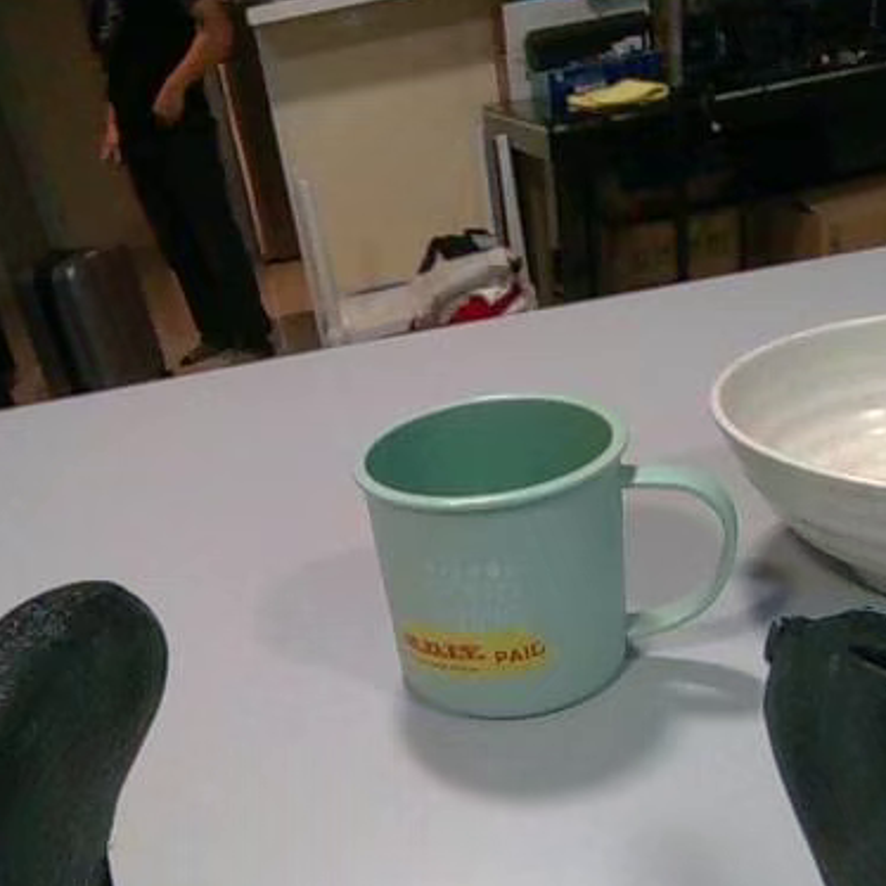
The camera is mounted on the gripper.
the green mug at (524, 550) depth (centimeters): 26
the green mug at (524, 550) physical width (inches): 4
